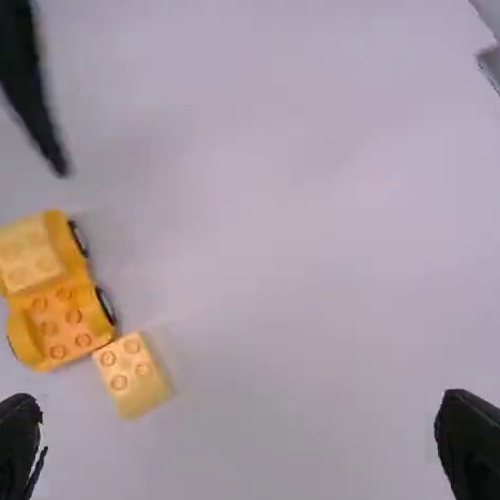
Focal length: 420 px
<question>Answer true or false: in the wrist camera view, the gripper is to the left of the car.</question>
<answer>False.</answer>
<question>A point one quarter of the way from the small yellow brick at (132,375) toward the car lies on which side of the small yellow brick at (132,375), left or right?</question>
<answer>Left.</answer>
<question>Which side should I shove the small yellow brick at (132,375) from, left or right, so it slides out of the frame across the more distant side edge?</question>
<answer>Left.</answer>
